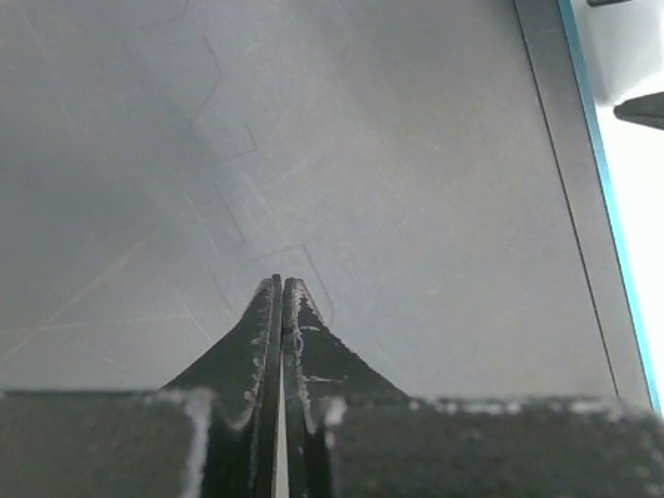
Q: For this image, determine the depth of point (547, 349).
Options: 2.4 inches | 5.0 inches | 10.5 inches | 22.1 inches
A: 10.5 inches
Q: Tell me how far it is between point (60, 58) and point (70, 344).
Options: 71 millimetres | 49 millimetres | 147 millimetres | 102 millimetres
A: 102 millimetres
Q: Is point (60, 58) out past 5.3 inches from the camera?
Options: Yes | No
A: Yes
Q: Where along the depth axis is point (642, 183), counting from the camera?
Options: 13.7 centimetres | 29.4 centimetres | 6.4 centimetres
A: 29.4 centimetres
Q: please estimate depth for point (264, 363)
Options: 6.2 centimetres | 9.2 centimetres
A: 9.2 centimetres
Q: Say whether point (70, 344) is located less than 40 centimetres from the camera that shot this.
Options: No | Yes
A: Yes
